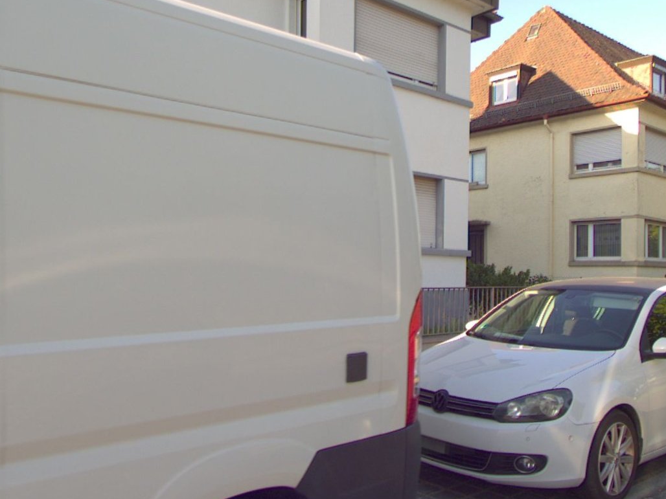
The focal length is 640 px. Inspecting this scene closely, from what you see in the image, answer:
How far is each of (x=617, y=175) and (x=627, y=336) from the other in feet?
61.0

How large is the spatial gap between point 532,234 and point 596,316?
1792 centimetres

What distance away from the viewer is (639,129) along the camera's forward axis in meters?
21.0

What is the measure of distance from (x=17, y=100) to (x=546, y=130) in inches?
934

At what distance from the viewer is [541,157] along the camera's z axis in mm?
23672

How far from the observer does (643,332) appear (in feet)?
15.3

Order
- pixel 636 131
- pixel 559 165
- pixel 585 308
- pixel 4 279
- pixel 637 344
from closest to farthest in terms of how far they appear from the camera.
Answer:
pixel 4 279 < pixel 637 344 < pixel 585 308 < pixel 636 131 < pixel 559 165

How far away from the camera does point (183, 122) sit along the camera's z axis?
2.17 metres

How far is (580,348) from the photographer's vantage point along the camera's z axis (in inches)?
181

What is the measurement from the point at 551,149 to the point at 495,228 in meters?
3.62

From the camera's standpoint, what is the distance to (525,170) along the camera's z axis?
79.4ft

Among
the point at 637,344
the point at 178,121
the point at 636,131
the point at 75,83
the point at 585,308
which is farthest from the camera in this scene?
the point at 636,131

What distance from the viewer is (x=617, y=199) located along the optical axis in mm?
21484

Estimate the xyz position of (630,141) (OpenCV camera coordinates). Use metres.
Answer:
(9.81, -3.42, 21.19)

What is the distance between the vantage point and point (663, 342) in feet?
15.2

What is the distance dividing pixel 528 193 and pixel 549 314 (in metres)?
18.7

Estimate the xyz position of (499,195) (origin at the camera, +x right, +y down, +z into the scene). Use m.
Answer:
(6.54, -2.00, 25.05)

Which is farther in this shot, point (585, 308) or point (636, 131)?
point (636, 131)

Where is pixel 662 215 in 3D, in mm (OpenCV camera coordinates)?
(11294, -1088, 21921)

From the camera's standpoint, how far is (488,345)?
4.88m

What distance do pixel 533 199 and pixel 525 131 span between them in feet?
8.23

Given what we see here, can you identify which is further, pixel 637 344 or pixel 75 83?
pixel 637 344

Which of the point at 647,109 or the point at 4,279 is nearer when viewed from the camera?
the point at 4,279
